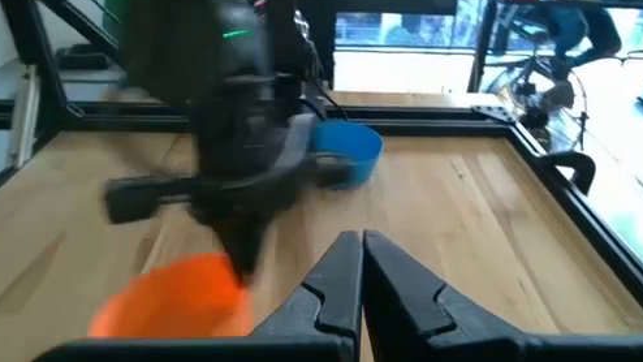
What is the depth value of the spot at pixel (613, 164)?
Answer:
Close to 2427 millimeters.
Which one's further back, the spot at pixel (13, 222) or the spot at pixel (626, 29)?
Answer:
The spot at pixel (626, 29) is deeper.
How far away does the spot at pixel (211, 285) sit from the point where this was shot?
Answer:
337 millimeters, roughly.
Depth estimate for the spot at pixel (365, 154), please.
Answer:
Close to 604 millimeters.
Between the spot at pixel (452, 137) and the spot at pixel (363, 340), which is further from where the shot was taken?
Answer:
The spot at pixel (452, 137) is more distant.
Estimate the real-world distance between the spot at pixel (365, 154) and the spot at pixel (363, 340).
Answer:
That's roughly 298 millimeters.
